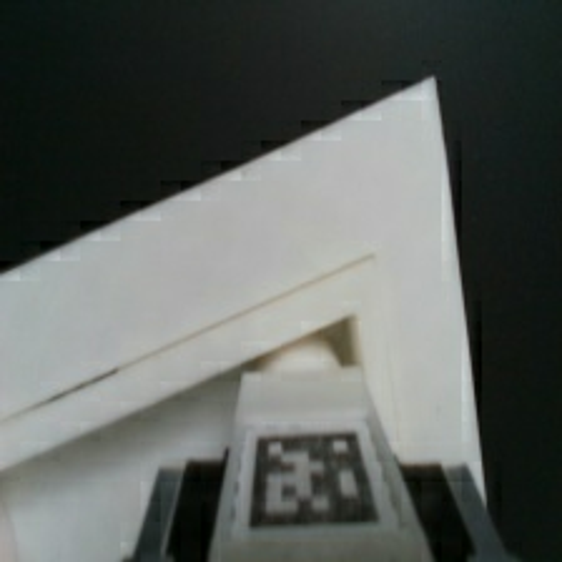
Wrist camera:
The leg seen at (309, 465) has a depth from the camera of 6.1 centimeters.
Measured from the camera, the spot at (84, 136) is 12.4 centimeters away.
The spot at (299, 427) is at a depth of 6.8 centimeters.
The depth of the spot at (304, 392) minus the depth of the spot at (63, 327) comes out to -2.0 centimeters.
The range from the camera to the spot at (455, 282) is 9.8 centimeters.
